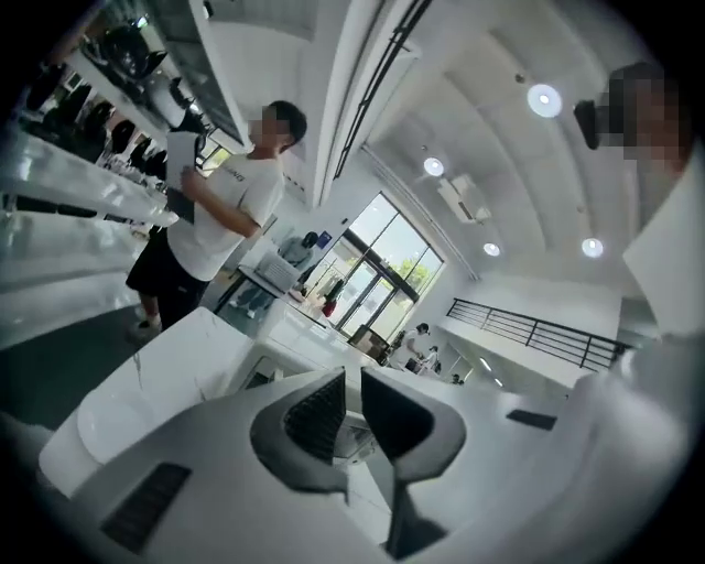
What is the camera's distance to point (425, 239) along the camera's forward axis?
5.392 metres

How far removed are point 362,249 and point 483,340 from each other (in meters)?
4.504

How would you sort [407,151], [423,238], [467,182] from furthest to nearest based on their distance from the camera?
[423,238] > [407,151] > [467,182]

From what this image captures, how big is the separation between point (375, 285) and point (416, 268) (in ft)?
5.389

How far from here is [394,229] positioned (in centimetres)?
514.2

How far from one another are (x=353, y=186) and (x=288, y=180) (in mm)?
1878

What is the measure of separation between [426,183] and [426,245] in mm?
2076

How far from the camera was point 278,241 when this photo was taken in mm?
4162

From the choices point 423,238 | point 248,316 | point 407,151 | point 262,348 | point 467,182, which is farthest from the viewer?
point 423,238

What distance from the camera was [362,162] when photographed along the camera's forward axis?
4504 mm

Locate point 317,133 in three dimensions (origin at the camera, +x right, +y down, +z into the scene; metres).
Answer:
(-0.395, -1.796, 1.556)

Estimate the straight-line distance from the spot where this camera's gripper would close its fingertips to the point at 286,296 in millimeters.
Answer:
1746

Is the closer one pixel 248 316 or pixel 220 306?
pixel 220 306

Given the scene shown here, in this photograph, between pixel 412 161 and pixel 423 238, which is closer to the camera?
pixel 412 161

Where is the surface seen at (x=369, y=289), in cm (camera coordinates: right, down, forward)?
(57.8, 14.1, 516.7)

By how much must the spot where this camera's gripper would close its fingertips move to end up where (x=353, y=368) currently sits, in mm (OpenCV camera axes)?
(-3, 150, 269)

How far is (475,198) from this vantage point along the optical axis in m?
3.535

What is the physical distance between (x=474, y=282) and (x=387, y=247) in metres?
3.618

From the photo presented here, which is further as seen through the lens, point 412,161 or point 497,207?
point 412,161

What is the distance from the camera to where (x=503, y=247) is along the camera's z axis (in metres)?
4.300

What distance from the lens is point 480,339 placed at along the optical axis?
4037 mm

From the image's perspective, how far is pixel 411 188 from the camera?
4.568m

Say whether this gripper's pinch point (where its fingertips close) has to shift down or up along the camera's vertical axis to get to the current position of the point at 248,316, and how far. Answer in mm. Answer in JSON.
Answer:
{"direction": "down", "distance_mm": 442}

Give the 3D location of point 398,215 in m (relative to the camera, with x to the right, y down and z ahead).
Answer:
(1.547, -2.283, 5.123)

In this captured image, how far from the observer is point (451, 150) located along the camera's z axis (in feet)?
10.622

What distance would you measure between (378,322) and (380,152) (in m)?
5.404

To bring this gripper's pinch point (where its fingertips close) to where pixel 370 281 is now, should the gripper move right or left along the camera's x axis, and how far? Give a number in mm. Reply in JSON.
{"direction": "right", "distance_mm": 602}
